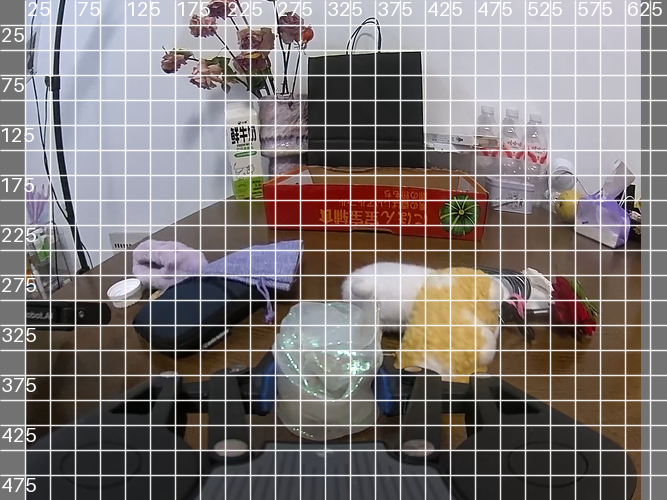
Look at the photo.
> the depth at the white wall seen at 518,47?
55.8 centimetres
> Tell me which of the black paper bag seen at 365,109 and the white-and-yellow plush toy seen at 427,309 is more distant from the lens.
the black paper bag
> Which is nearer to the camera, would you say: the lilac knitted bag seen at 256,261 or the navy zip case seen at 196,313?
the navy zip case
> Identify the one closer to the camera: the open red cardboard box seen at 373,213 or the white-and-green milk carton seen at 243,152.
the open red cardboard box
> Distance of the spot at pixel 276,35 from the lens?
55.6 centimetres
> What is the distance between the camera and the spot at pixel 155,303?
23.6 centimetres
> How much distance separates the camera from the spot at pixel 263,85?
65.8 centimetres
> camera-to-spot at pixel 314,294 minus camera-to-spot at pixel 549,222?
-23.2 centimetres
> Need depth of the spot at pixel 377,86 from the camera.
60.1 centimetres
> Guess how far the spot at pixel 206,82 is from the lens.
57.5 centimetres
